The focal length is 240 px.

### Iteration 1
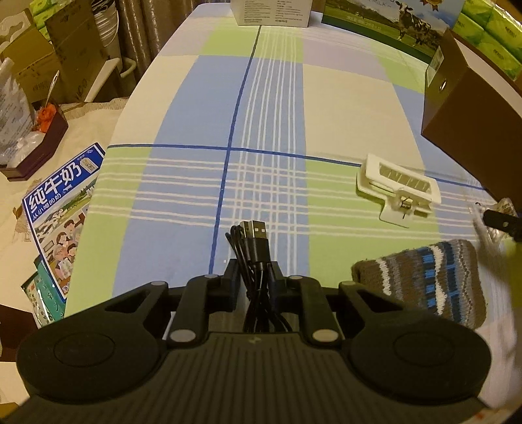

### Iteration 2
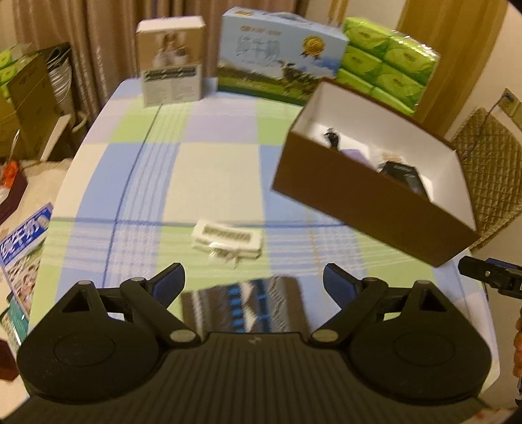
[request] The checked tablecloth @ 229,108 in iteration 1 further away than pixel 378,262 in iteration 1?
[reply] Yes.
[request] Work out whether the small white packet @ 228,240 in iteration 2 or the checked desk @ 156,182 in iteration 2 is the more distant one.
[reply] Between the small white packet @ 228,240 in iteration 2 and the checked desk @ 156,182 in iteration 2, the object deeper in the scene is the checked desk.
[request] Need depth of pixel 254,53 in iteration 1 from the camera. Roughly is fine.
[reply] The camera sees pixel 254,53 in iteration 1 at a depth of 298 millimeters.
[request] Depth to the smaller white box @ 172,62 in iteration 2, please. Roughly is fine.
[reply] The smaller white box @ 172,62 in iteration 2 has a depth from the camera of 407 millimeters.
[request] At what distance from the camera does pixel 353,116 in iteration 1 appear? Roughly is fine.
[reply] The depth of pixel 353,116 in iteration 1 is 250 millimeters.
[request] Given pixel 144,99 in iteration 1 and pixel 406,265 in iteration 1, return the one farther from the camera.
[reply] Between pixel 406,265 in iteration 1 and pixel 144,99 in iteration 1, the one that lies farther from the camera is pixel 144,99 in iteration 1.
